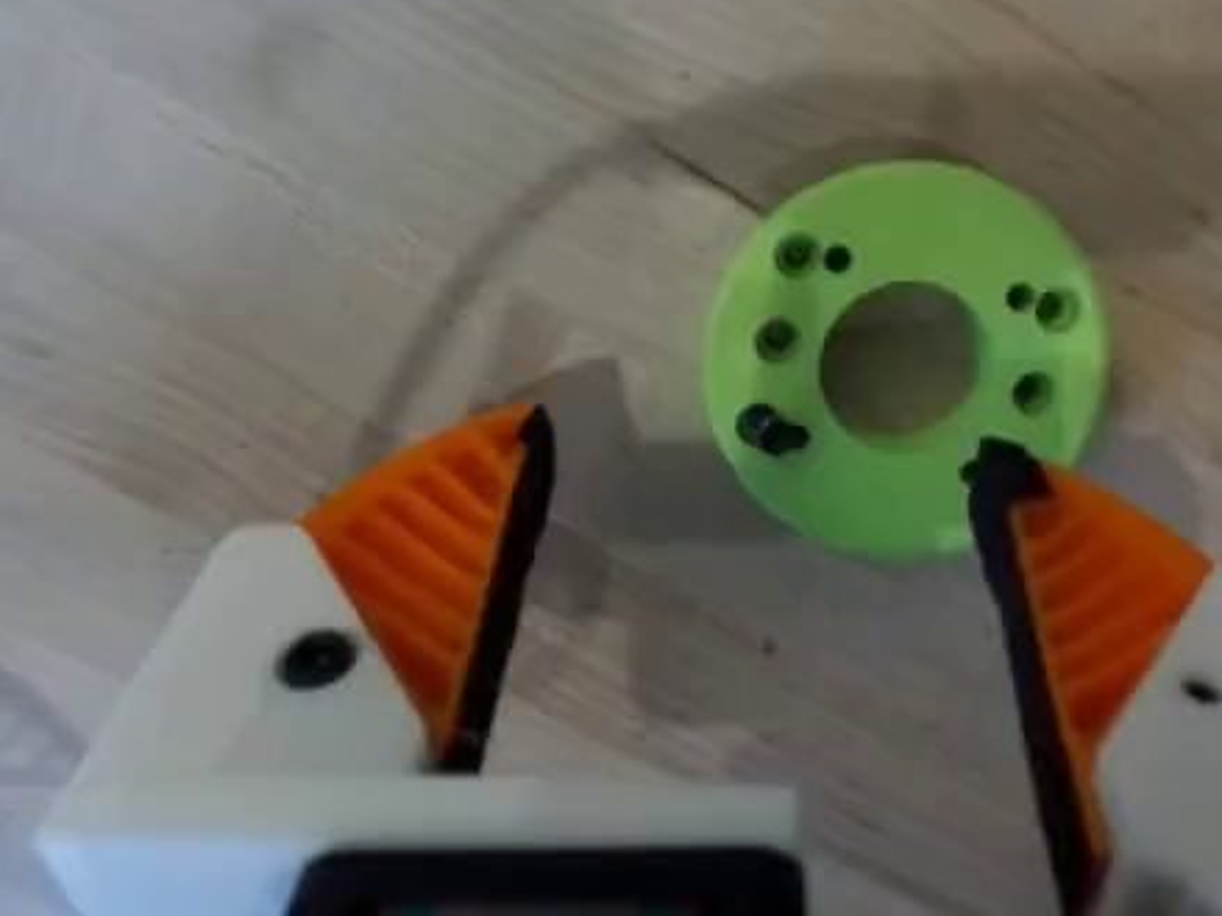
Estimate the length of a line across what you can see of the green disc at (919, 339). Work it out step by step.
Real size ≈ 8.7 cm
Opposite edges: (744, 481), (1060, 225)
Size in pixels = √((1060 − 744)² + (481 − 225)²) = 407 px
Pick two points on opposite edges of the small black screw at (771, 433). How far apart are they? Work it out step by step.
Real size ≈ 1.5 cm
Opposite edges: (741, 413), (796, 450)
Size in pixels = √((796 − 741)² + (450 − 413)²) = 66 px
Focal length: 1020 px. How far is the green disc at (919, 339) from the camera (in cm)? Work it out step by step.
Depth = focal length × real size ÷ size in pixels = 1020 × 8.7 ÷ 407 = 21.8 cm
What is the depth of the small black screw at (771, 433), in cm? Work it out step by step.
Depth = focal length × real size ÷ size in pixels = 1020 × 1.5 ÷ 66 = 23.2 cm
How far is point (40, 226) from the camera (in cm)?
23.8
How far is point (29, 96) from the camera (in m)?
0.233
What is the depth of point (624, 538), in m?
0.248
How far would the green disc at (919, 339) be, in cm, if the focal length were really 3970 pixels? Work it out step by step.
Depth = focal length × real size ÷ size in pixels = 3970 × 8.7 ÷ 407 = 84.9 cm
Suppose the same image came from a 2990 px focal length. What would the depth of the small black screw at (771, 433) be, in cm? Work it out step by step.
Depth = focal length × real size ÷ size in pixels = 2990 × 1.5 ÷ 66 = 68.0 cm
